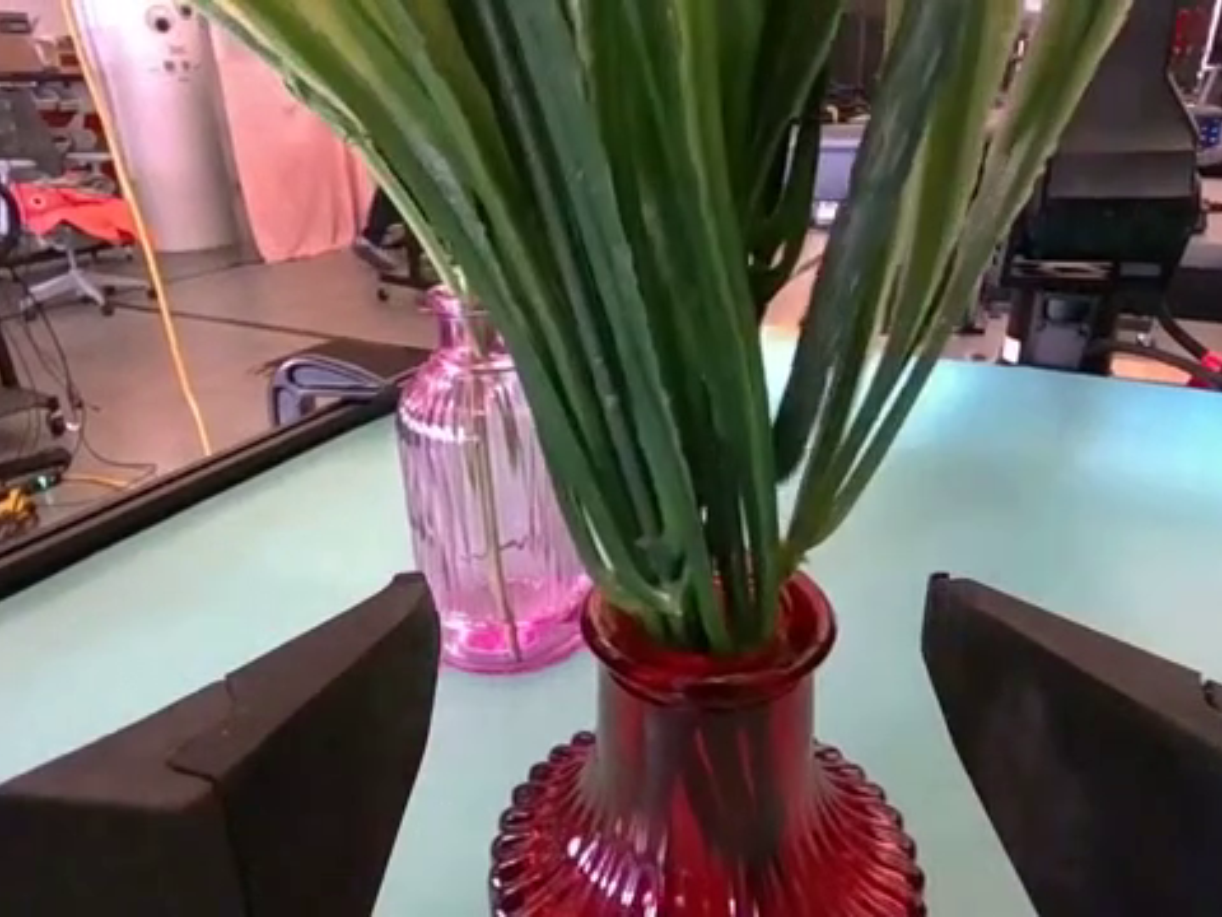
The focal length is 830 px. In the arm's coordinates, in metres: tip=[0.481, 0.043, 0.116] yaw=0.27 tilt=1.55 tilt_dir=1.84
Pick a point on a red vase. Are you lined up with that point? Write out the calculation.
Red vase: pixel (688, 816)
Going straight down, the gripper lands: below the picture
Error right in the picture ≈ -0.001 m
Error up in the picture ≈ -0.017 m (measured parallel to the ground, though from here the point appears above the landing spot)
Picture right, in the arm's axes = (cos(yaw), sin(yaw)) = (cos(0.27), sin(0.27)) = (0.964, 0.267)
Picture up, in the arm's axes = (-sin(yaw), cos(yaw)) = (-0.267, 0.964)
Move = error right · picture right + error up · picture up = -0.001 · (0.964, 0.267) + (-0.017) · (-0.267, 0.964) = (0.004, -0.017) m
New position = tip + move = (0.481, 0.043) + (0.004, -0.017) = (0.485, 0.026) m
Distance to move = √(0.004² + (-0.017)²) = 0.017 m
Lined up (within 0.02 m)? 0.017 < 0.02, so yes
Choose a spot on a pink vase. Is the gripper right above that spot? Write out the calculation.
Pink vase: pixel (495, 556)
Going straight down, the gripper lands: below the picture
Error right in the picture ≈ -0.049 m
Error up in the picture ≈ 0.143 m
Picture right, in the arm's axes = (cos(yaw), sin(yaw)) = (cos(0.27), sin(0.27)) = (0.964, 0.267)
Picture up, in the arm's axes = (-sin(yaw), cos(yaw)) = (-0.267, 0.964)
Move = error right · picture right + error up · picture up = -0.049 · (0.964, 0.267) + 0.143 · (-0.267, 0.964) = (-0.085, 0.125) m
New position = tip + move = (0.481, 0.043) + (-0.085, 0.125) = (0.396, 0.168) m
Distance to move = √((-0.085)² + 0.125²) = 0.151 m
Lined up (within 0.02 m)? 0.151 ≥ 0.02, so no
